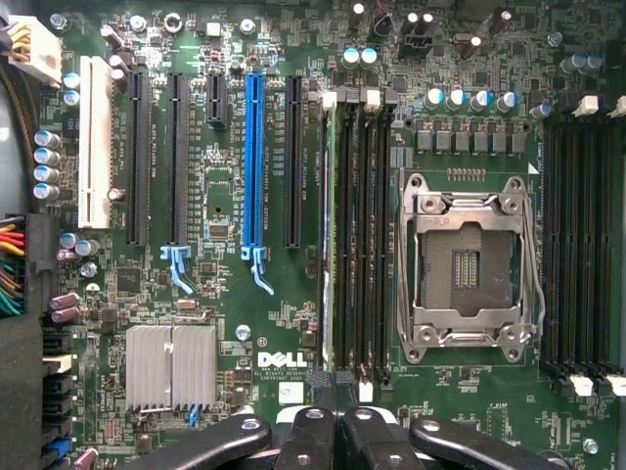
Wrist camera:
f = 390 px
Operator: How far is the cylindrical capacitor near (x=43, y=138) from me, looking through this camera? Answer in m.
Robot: It's 0.198m away.
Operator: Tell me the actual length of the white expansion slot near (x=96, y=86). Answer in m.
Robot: It measures roughly 0.087m.
